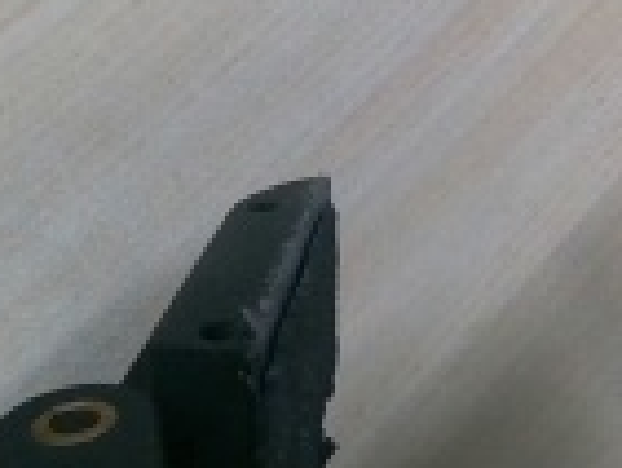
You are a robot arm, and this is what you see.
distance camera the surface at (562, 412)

The camera is 12.5 centimetres from the surface at (562, 412).

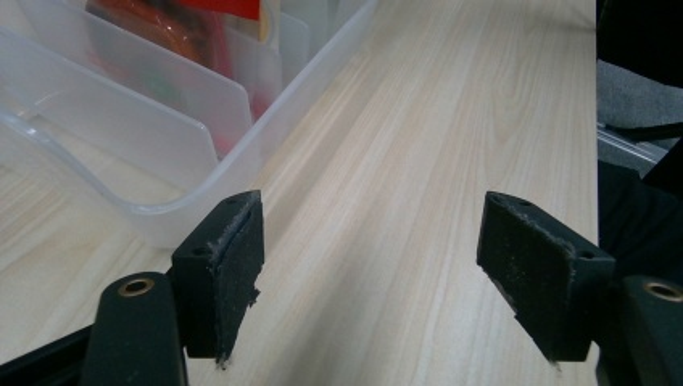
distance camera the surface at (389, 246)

The camera is 18.2 centimetres from the surface at (389, 246).

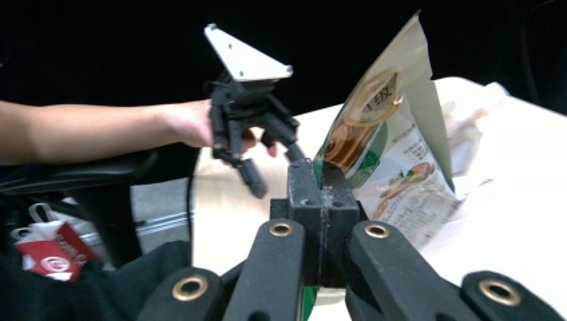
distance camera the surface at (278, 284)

The camera is 5.4 centimetres from the surface at (278, 284).

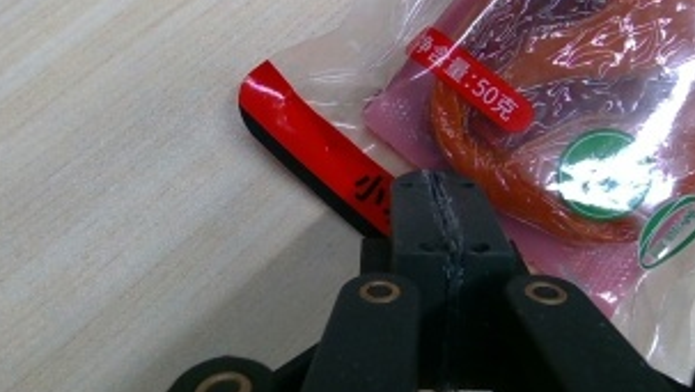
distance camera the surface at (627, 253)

The camera is 9.3 centimetres from the surface at (627, 253).

